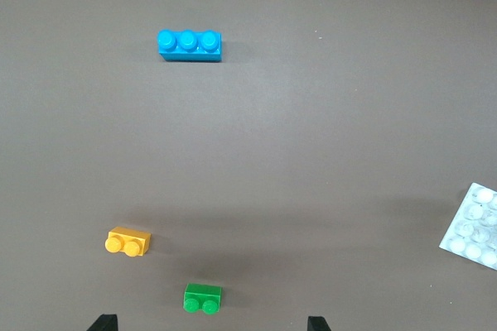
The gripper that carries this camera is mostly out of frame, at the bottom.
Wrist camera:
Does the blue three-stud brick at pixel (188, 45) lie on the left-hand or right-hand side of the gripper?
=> Left.
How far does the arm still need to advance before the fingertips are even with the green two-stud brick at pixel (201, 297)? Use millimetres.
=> 376 millimetres.
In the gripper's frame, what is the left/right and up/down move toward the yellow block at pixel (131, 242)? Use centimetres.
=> 15.9 centimetres left / 3.4 centimetres down.
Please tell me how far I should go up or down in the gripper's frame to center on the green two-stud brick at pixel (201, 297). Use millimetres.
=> 135 millimetres down.
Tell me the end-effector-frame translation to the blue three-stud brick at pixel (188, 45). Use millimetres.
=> 57 millimetres left / 263 millimetres up / 324 millimetres forward.
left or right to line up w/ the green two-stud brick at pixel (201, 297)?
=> Left.
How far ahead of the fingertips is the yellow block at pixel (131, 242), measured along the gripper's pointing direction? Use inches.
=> 14.0 inches.
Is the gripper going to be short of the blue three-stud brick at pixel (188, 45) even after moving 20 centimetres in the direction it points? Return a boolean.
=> True
